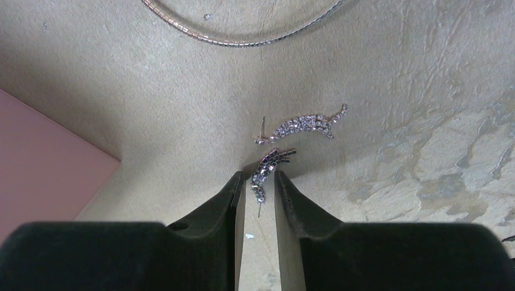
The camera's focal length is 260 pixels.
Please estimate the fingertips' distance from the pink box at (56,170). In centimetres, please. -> 10.0
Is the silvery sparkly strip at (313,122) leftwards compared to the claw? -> No
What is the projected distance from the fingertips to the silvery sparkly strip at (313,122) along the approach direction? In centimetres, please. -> 0.9
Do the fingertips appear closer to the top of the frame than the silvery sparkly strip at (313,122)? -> No
